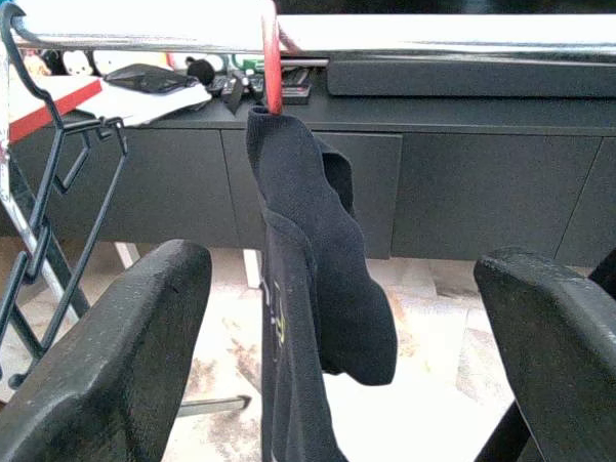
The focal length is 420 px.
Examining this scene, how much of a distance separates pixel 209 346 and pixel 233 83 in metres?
0.642

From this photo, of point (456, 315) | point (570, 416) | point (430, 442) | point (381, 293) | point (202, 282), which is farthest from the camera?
point (456, 315)

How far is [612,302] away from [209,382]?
1.001 m

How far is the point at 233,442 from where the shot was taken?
85.7 centimetres

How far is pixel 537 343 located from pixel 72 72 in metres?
1.323

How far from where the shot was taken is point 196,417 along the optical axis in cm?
90.4

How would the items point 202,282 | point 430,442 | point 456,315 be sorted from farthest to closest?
point 456,315 → point 430,442 → point 202,282

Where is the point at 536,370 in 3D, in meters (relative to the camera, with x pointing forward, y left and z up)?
(0.076, -0.043, -0.026)

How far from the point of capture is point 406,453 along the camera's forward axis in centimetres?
82.7

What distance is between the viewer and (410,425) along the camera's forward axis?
34.41 inches

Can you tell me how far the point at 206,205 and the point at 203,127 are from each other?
7.45 inches

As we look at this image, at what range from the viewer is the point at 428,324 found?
1.098 meters

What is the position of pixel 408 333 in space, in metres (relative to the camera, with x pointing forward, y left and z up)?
(1.077, -0.263, -0.268)

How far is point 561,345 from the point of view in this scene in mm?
69

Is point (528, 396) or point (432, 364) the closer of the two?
point (528, 396)

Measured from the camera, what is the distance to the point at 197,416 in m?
0.906

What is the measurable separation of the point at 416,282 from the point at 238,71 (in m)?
0.767

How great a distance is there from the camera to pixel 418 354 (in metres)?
1.021

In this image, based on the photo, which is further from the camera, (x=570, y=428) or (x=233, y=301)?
(x=233, y=301)

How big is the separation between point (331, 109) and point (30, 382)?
848mm

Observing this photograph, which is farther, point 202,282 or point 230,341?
point 230,341

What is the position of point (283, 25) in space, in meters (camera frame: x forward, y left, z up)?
(0.206, 0.012, 0.102)

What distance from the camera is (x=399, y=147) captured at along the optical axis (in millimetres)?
789
